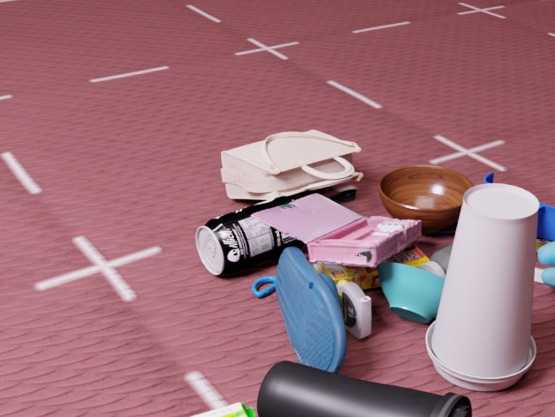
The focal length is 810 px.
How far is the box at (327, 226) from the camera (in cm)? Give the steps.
Edges: (254, 213), (400, 251)
Actual size: about 20.2 cm
Size in pixels = sqrt((400 - 254)^2 + (251 - 213)^2) = 151 px
Distance = focal length * actual size / size in pixels = 810 * 20.2 / 151 = 108.4 cm
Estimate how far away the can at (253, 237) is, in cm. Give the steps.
Edges: (195, 232), (304, 195)
Actual size: about 16.3 cm
Size in pixels = sqrt((304 - 195)^2 + (232 - 195)^2) = 115 px
Distance = focal length * actual size / size in pixels = 810 * 16.3 / 115 = 114.8 cm
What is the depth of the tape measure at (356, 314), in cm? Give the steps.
Edges: (350, 281), (363, 339)
Actual size: about 7.4 cm
Size in pixels = sqrt((363 - 350)^2 + (339 - 281)^2) = 59 px
Distance = focal length * actual size / size in pixels = 810 * 7.4 / 59 = 101.6 cm
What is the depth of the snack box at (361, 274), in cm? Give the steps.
Edges: (328, 277), (429, 257)
Actual size: about 14.3 cm
Size in pixels = sqrt((429 - 328)^2 + (277 - 257)^2) = 103 px
Distance = focal length * actual size / size in pixels = 810 * 14.3 / 103 = 112.5 cm
